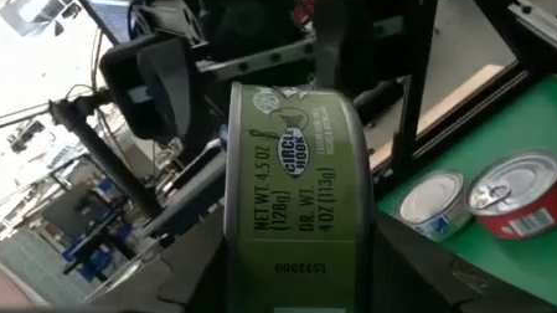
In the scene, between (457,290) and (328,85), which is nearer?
(457,290)

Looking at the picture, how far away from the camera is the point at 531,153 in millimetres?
376

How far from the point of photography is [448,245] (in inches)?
16.08

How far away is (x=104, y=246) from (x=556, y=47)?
15.642 feet

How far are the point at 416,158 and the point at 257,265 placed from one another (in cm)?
52.2

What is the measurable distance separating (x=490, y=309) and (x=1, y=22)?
14.177 feet

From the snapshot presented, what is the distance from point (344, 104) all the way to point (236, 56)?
0.15m

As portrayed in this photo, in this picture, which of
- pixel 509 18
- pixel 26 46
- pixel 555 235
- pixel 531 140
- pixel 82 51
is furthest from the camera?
pixel 82 51

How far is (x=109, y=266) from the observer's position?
4707 millimetres

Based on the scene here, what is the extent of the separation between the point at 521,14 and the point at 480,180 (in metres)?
0.24

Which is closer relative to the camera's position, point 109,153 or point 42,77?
point 109,153

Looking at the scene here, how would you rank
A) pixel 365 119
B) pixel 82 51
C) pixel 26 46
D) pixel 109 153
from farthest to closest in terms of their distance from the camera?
pixel 82 51 → pixel 26 46 → pixel 109 153 → pixel 365 119

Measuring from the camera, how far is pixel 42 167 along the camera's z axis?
4.54 meters

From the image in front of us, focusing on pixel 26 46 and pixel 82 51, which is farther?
pixel 82 51

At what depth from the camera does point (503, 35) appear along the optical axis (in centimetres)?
52.9

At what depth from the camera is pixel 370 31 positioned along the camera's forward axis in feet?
0.71

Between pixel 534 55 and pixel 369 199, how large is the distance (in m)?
0.54

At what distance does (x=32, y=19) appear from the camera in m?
3.52

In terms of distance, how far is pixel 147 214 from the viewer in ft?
3.50

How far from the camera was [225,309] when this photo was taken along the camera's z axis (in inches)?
3.37

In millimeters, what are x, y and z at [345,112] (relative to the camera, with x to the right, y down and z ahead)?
(17, -11, 104)

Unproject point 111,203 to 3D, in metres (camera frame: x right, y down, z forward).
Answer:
(-1.915, 0.530, 4.488)

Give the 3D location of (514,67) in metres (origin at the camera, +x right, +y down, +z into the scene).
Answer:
(0.325, -0.123, 0.568)
